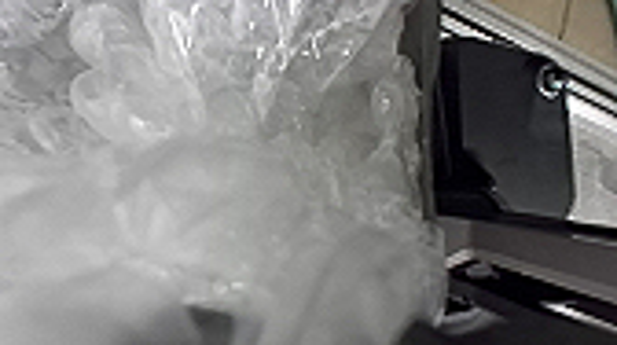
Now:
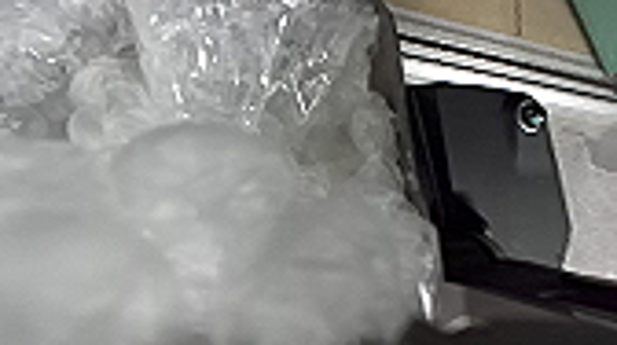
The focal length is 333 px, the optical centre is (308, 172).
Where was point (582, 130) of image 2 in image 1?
[597, 147]
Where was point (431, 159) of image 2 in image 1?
[451, 121]
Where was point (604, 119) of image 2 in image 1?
out of view
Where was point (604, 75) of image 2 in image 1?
out of view
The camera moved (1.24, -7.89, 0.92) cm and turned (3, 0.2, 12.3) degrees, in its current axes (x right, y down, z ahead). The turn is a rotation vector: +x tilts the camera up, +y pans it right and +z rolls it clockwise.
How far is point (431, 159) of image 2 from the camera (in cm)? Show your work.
In image 1: (451, 121)
Lens distortion: small
Without the rotation = (451, 121) rotated by (-3, -0.2, -12.3) degrees = (436, 110)
Shift in y = 110 - 159 = -49 px
Pixels from centre = 110 - 172 = -62 px
Depth = (focal length × move down - pixels from centre × move ahead) / shift = (333 × (-7.89) - (-62) × 0.92) / (-49) = (-2627.37 - (-57.04)) / (-49) = -2570.33 / (-49) = 52.5 cm
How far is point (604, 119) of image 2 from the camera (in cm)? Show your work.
In image 1: out of view, so can't triangulate
Estimated depth ≈ 106.6 cm
